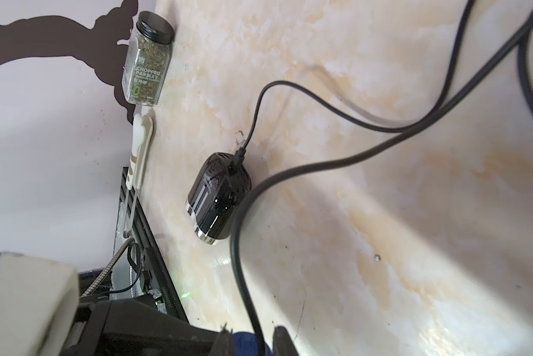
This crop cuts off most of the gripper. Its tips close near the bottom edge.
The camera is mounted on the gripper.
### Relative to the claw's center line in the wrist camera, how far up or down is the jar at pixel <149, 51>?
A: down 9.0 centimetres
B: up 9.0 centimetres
B

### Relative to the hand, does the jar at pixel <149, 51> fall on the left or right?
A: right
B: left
B

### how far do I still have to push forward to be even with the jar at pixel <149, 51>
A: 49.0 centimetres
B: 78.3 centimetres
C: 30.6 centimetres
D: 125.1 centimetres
C

